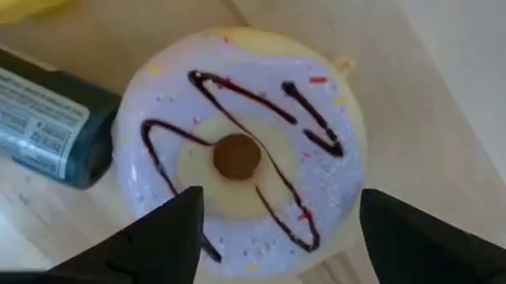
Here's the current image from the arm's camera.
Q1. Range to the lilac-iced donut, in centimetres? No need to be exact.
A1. 11 centimeters

